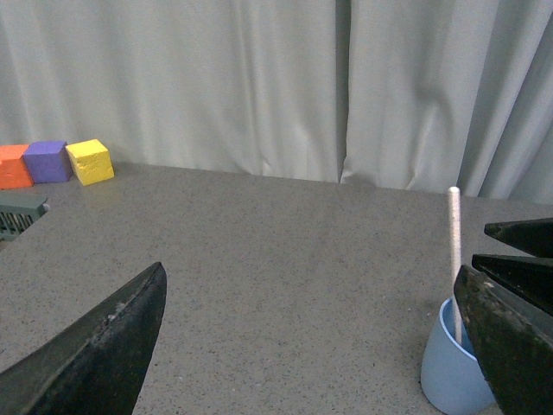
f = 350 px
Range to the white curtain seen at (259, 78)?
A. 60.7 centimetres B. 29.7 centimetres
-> A
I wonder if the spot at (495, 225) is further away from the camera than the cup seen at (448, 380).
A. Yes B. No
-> B
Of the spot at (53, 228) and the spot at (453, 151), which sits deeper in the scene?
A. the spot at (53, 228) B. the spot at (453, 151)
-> B
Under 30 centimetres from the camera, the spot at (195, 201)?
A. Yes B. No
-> B
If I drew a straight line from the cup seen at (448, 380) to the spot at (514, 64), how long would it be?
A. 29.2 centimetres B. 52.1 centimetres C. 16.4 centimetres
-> B
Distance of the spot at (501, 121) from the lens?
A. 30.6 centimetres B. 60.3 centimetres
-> B
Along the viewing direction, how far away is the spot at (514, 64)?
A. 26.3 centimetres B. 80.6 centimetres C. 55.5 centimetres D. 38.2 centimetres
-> C
